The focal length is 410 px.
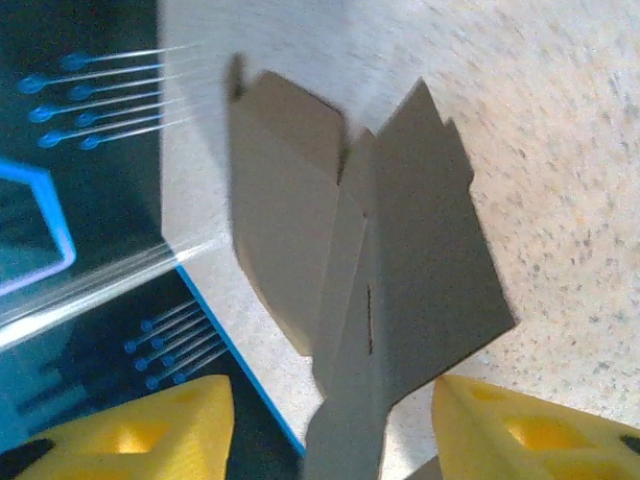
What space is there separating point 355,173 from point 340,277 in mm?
88

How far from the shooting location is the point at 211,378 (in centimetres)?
8.8

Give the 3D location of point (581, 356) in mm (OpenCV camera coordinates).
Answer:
(136, 60, 207)

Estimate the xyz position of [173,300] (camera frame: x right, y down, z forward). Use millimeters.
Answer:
(-271, 111, 759)

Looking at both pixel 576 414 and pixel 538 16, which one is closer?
pixel 576 414

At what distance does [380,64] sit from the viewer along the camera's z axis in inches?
9.02

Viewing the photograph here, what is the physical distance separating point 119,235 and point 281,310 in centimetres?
37.2

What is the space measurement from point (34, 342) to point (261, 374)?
36.9 cm

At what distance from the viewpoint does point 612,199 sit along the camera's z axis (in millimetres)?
168

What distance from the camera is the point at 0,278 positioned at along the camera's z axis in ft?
1.866

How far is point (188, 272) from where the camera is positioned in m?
0.703

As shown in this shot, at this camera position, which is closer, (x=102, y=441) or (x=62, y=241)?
(x=102, y=441)

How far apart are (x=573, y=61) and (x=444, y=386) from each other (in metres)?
0.146

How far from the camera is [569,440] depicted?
0.213 ft

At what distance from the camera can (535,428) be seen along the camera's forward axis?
7.0 cm

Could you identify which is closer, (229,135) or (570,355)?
(570,355)

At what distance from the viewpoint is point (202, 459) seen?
0.074 meters
